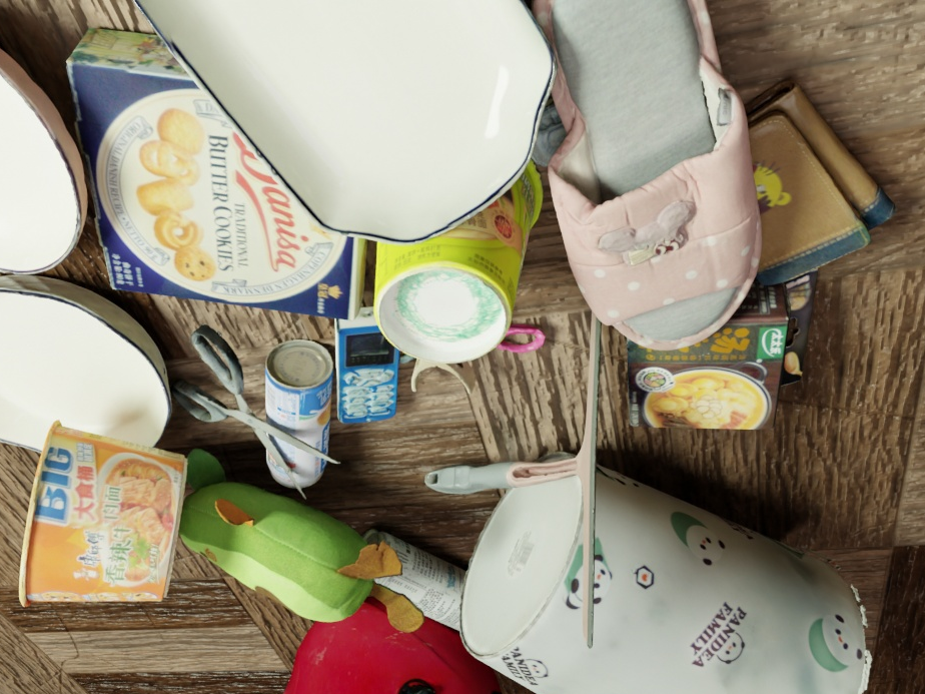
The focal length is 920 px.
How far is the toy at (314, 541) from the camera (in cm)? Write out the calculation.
Opposite edges: (185, 497), (424, 622)
True span parallel to the image plane: about 23.5 cm
Span in the image = sqrt((424 - 185)^2 + (622 - 497)^2) = 270 px
Depth = focal length * true span / span in the image = 920 * 23.5 / 270 = 80.1 cm
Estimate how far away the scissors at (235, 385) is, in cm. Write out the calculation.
Opposite edges: (199, 326), (337, 463)
True span parallel to the image plane: about 15.6 cm
Span in the image = sqrt((337 - 199)^2 + (463 - 326)^2) = 194 px
Depth = focal length * true span / span in the image = 920 * 15.6 / 194 = 74.0 cm
